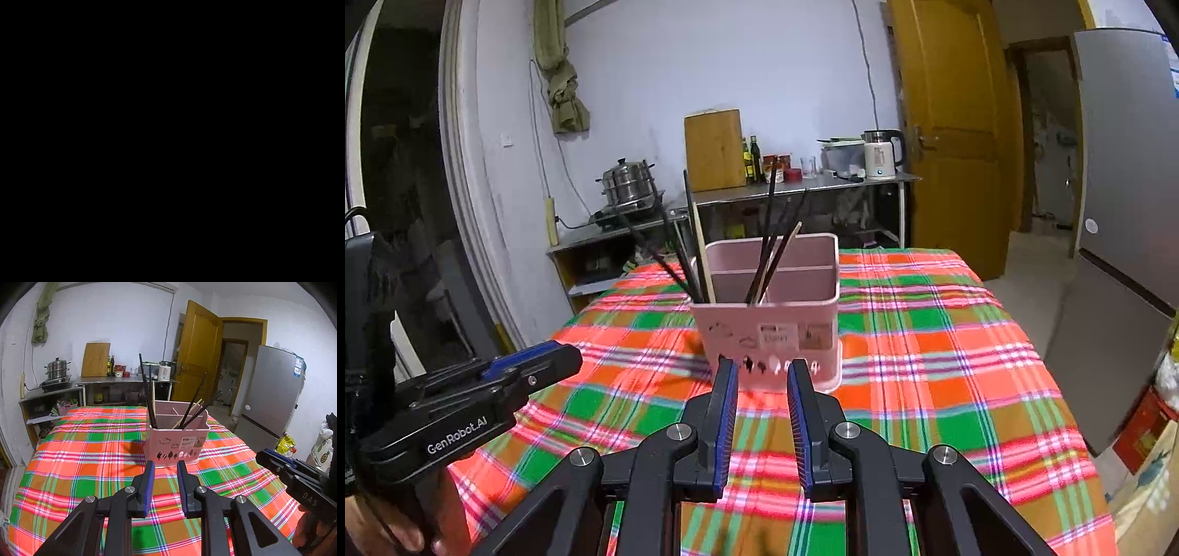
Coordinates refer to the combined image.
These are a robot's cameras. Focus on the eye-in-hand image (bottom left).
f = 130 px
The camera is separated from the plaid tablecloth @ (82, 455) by 28.4 cm.
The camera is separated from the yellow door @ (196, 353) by 170.1 cm.
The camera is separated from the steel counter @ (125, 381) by 127.1 cm.
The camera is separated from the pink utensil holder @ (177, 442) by 29.9 cm.
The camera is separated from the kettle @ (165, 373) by 148.4 cm.
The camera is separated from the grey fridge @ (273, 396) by 89.8 cm.
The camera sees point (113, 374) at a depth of 150.9 cm.
